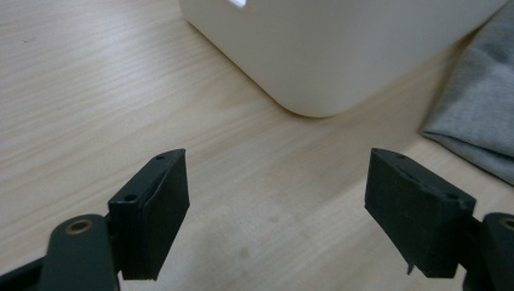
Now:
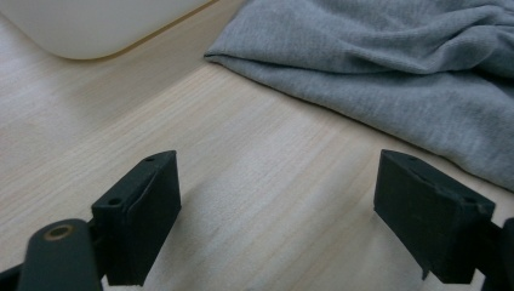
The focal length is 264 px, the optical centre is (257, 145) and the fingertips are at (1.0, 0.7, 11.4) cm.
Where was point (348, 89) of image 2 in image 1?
out of view
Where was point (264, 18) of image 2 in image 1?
[503, 110]
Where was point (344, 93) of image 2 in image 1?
out of view
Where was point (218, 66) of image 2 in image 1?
[436, 143]
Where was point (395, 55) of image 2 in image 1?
out of view
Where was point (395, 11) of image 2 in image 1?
out of view
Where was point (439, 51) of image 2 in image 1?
out of view
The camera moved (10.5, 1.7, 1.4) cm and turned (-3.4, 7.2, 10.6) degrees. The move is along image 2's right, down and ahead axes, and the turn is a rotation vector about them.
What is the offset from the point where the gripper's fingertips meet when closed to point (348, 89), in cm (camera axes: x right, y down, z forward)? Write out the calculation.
In image 1: out of view, so can't triangulate
Estimated depth ~ 13.4 cm
Right of the camera = (x - centre x) * depth / focal length = (348 - 257) * 13.4 / 264 = 4.6 cm
Down from the camera = (y - centre y) * depth / focal length = (89 - 145) * 13.4 / 264 = -2.8 cm
From the fingertips = (right, down, depth) - fingertips = (4.6, -2.8, 13.4) - (1.0, 0.7, 11.4) = (3.6, -3.5, 2.0) cm
If I closed now, would that point be between the fingertips? no
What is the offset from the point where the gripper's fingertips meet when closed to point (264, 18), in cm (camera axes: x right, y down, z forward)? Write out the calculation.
In image 1: (503, 110)
Lens distortion: small
With the camera's turn undone = (503, 110) rotated by (3.4, -7.2, -10.6) degrees = (439, 60)
Shift in x = 439 - 264 = 175 px
Pixels from centre = 439 - 257 = 182 px
Depth = (focal length * move right - pixels from centre * move ahead) / shift = (264 * 10.5 - 182 * 1.4) / 175 = (2772 - 254.8) / 175 = 2517.2 / 175 = 14.4 cm
Right of the camera = (x - centre x) * depth / focal length = (264 - 257) * 14.4 / 264 = 0.4 cm
Down from the camera = (y - centre y) * depth / focal length = (18 - 145) * 14.4 / 264 = -6.9 cm
From the fingertips = (right, down, depth) - fingertips = (0.4, -6.9, 14.4) - (1.0, 0.7, 11.4) = (-0.6, -7.6, 3.0) cm
If I closed now, would that point be between the fingertips? no
